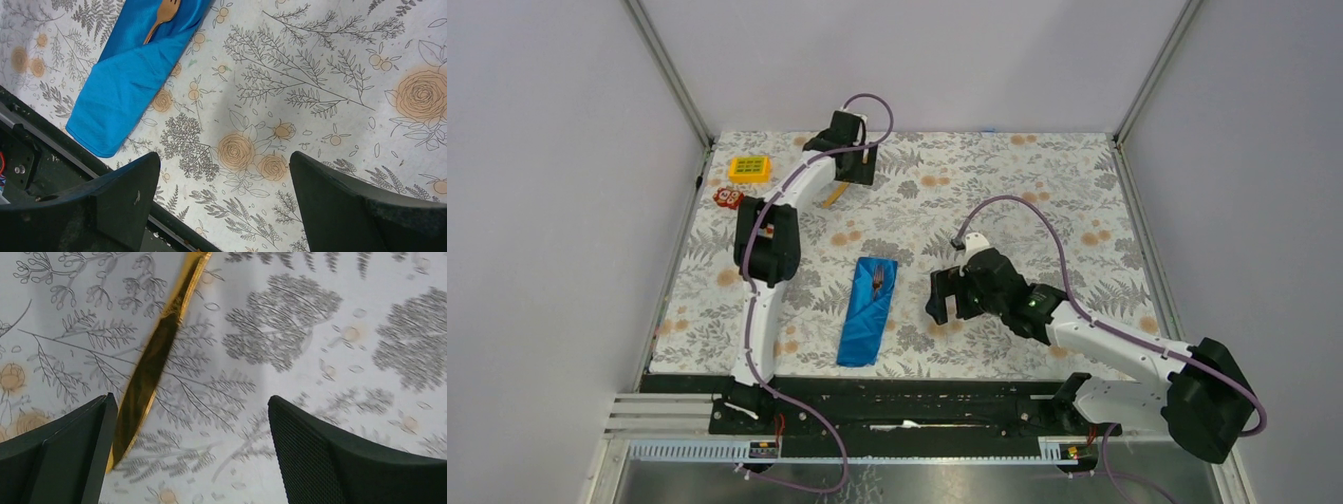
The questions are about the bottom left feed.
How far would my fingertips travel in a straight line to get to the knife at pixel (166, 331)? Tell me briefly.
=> The distance from the fingertips to the knife at pixel (166, 331) is 56 millimetres.
